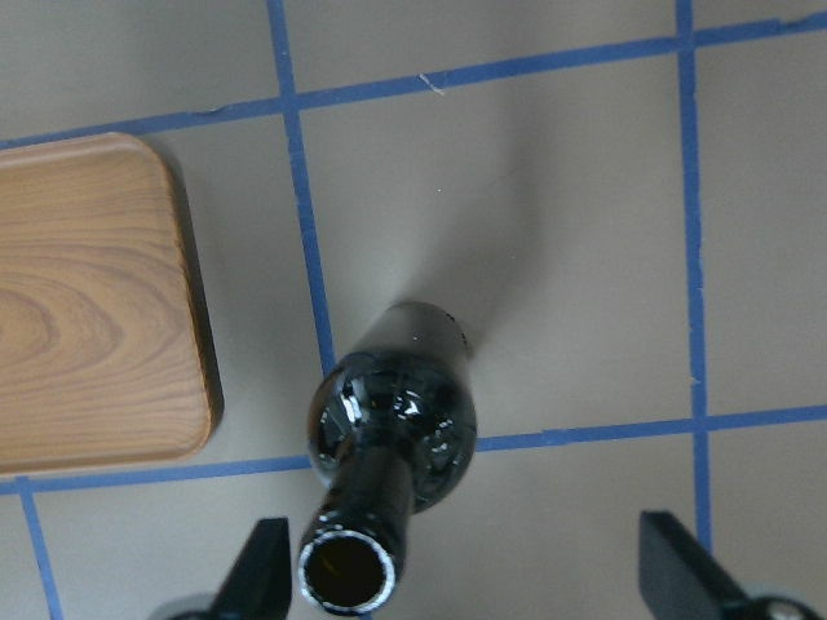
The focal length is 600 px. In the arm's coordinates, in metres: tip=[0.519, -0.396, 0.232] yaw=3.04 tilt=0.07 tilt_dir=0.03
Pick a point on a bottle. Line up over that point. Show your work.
Bottle: at (392, 432)
Spot straight below the gripper: (461, 425)
Gap right in the image ≈ -0.026 m
Gap up in the image ≈ 0.004 m
Image right, in the arm's axes = (cos(yaw), sin(yaw)) = (cos(3.04), sin(3.04)) = (-0.995, 0.101)
Image up, in the arm's axes = (-sin(yaw), cos(yaw)) = (-0.101, -0.995)
Move = gap right · image right + gap up · image up = -0.026 · (-0.995, 0.101) + 0.004 · (-0.101, -0.995) = (0.025, -0.007) m
Target = tip + move = (0.519, -0.396) + (0.025, -0.007) = (0.544, -0.403) m
Distance to move = √(0.025² + (-0.007)²) = 0.026 m
Lined up before moving (within 0.02 m)? 0.026 ≥ 0.02, so no
